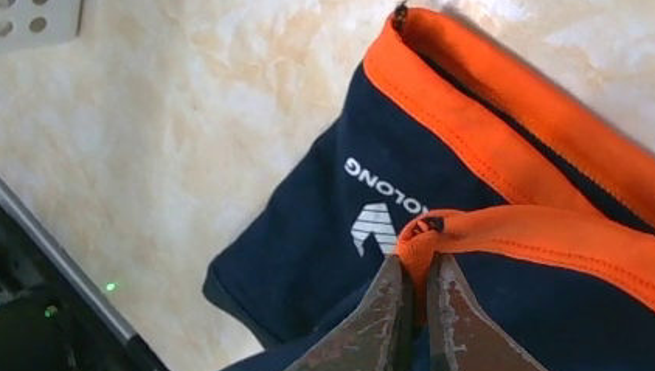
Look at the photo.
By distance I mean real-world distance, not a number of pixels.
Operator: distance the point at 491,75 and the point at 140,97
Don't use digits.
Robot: One hundred ninety-seven millimetres.
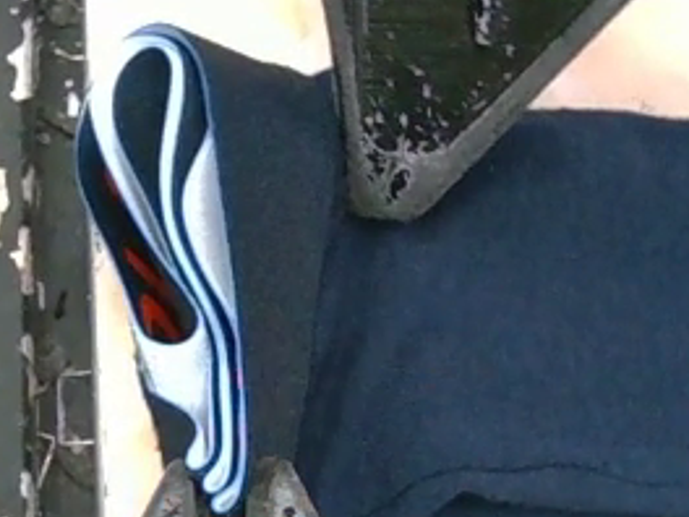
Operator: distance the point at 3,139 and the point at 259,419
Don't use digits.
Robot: Seventy-one millimetres.
